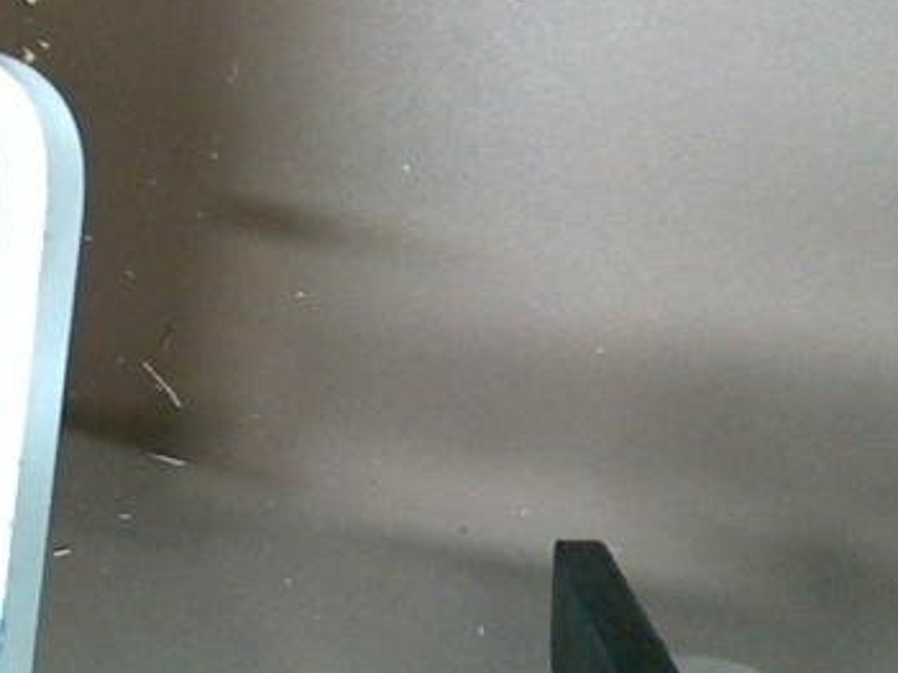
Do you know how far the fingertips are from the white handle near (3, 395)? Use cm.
around 5.8 centimeters
